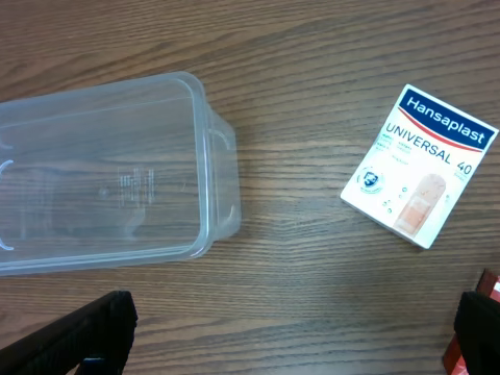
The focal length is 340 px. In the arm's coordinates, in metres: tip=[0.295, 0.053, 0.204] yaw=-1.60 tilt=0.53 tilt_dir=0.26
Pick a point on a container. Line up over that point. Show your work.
Container: at (100, 167)
Spot straight below the gripper: (331, 243)
Gap right in the image ≈ -0.244 m
Gap up in the image ≈ 0.075 m
Image right, in the arm's axes = (cos(yaw), sin(yaw)) = (cos(-1.60), sin(-1.60)) = (-0.029, -1.000)
Image up, in the arm's axes = (-sin(yaw), cos(yaw)) = (1.000, -0.029)
Move = gap right × image right + gap up × image up = -0.244 × (-0.029, -1.000) + 0.075 × (1.000, -0.029) = (0.082, 0.242) m
New position = tip + move = (0.295, 0.053) + (0.082, 0.242) = (0.377, 0.295) m
Length of the move = √(0.082² + 0.242²) = 0.256 m
Already lined up (within 0.02 m)? 0.256 ≥ 0.02, so no
